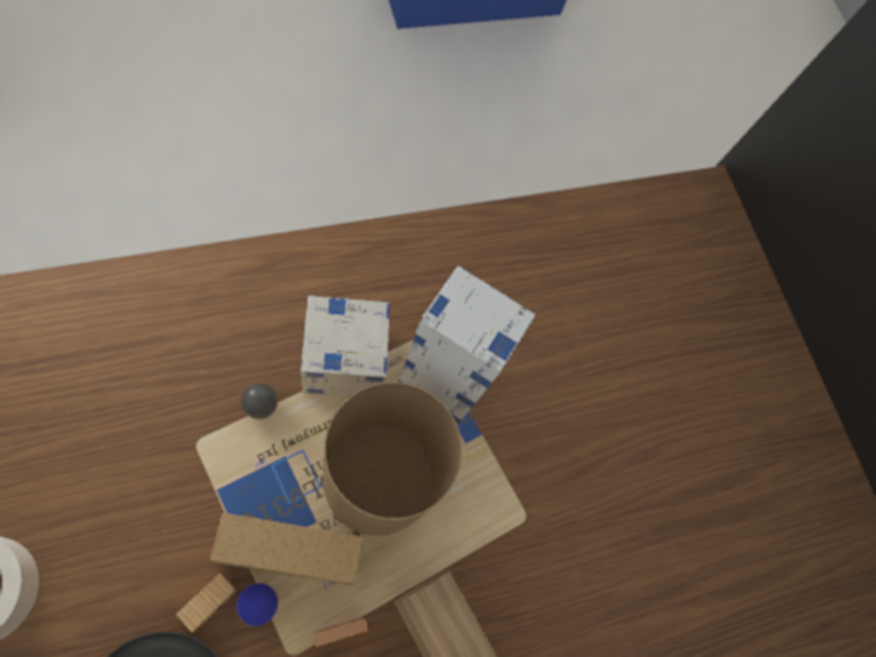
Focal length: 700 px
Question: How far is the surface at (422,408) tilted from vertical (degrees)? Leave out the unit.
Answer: 0

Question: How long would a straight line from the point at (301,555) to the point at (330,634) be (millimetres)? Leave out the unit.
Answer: 91

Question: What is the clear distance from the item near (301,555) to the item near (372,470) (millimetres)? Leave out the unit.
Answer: 9

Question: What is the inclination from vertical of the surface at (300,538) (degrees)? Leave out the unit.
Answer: 90

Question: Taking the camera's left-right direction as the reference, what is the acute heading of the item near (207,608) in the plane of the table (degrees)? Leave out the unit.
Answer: 46

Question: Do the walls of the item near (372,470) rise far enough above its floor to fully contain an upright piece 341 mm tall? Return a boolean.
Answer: False

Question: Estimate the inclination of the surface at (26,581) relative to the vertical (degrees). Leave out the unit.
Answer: 1

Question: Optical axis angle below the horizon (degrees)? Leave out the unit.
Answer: 67

